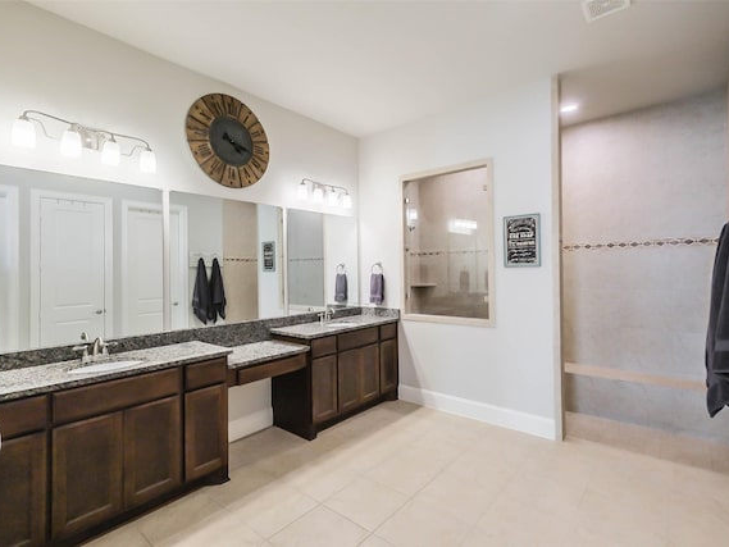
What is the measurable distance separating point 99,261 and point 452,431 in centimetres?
290

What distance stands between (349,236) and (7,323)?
115 inches

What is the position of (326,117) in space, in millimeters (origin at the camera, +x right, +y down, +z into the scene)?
(-380, -1524, 3717)

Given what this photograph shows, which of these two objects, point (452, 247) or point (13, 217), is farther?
point (452, 247)

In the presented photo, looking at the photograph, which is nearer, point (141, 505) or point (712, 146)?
point (141, 505)

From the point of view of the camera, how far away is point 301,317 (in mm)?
3648

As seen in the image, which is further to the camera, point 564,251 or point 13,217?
point 564,251

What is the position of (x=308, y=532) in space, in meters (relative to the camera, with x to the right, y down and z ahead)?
(-0.30, 1.35, 1.98)

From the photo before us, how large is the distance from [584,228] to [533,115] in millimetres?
1293

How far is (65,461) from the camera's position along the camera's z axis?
177 cm

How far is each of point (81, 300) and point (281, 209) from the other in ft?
5.62

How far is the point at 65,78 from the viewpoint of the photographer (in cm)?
223

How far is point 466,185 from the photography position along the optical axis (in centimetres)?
371

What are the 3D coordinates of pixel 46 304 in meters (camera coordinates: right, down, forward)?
(-1.82, 0.18, 2.13)

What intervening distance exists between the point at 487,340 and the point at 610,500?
1404mm

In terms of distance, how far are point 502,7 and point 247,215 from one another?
7.52ft

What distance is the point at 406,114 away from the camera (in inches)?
146

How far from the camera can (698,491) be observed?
7.77ft

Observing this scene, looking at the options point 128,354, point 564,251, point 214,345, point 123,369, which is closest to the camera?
point 123,369

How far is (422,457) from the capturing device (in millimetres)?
2761

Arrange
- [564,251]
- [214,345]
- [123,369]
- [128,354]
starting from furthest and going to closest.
1. [564,251]
2. [214,345]
3. [128,354]
4. [123,369]

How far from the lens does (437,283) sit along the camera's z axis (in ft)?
13.5

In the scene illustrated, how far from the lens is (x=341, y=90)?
3.17m
